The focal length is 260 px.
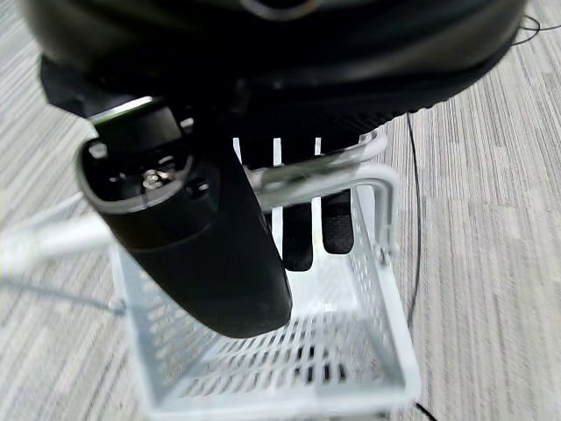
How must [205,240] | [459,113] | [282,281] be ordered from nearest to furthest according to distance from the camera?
[205,240] < [282,281] < [459,113]

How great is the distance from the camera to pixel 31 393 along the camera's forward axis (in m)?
0.619

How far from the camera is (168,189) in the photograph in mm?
56

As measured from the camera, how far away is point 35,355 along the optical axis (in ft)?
2.180

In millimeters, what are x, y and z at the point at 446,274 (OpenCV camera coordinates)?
(389, 130, 611)

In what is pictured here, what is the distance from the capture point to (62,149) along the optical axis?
1.063 meters

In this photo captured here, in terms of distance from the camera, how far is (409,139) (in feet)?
2.637

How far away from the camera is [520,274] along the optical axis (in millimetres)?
588

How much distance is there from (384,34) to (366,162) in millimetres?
52

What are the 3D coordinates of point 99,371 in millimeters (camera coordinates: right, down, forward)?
(-428, 363, 623)

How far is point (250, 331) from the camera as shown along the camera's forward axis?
0.087m

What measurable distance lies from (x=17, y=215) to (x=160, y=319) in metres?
1.032

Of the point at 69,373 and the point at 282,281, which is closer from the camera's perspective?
the point at 282,281

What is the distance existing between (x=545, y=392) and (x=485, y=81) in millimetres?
903

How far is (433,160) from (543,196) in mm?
272

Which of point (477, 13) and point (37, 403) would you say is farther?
point (37, 403)

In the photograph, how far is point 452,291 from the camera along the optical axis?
0.592 metres

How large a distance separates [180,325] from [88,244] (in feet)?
0.718

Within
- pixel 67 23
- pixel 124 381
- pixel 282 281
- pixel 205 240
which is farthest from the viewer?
pixel 124 381

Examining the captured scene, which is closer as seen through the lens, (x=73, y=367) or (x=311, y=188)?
(x=311, y=188)

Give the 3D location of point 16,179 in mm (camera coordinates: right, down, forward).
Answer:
(-1032, -155, 1020)

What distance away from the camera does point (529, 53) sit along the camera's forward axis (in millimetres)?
905

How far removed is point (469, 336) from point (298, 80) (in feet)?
2.265
